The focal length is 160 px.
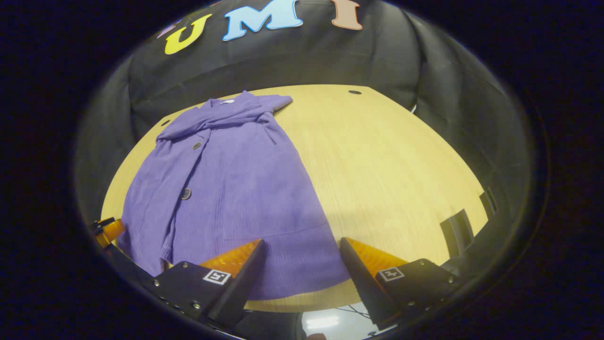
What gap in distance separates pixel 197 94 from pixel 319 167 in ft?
2.522

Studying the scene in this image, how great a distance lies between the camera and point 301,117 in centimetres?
34.0

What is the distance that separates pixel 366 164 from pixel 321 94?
385 millimetres

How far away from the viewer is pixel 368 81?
1.838 feet

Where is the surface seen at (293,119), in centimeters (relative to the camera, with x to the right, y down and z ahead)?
(-2.1, -14.6, 33.4)

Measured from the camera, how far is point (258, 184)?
0.198 metres

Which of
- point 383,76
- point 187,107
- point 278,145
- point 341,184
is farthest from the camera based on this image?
point 187,107

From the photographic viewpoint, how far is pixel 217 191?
190 millimetres

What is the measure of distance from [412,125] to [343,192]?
1.104ft

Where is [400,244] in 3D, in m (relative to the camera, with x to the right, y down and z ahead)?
(0.118, 0.096, 0.135)

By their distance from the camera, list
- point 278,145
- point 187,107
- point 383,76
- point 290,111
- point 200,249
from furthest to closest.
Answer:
point 187,107
point 383,76
point 290,111
point 278,145
point 200,249

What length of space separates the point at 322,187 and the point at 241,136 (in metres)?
0.197

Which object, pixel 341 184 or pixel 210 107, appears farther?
pixel 210 107

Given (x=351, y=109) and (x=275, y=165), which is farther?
(x=351, y=109)

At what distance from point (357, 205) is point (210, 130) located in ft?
1.149

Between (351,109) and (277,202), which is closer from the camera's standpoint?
(277,202)

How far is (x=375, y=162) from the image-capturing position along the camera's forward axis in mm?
229

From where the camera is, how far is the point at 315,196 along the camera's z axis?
0.615 feet

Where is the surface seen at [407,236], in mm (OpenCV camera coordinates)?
(130, 89, 140)

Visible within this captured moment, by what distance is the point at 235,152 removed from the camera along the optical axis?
245 mm

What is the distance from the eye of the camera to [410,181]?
198mm

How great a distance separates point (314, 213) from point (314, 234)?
30 millimetres

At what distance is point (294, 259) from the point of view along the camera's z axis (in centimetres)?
13.1
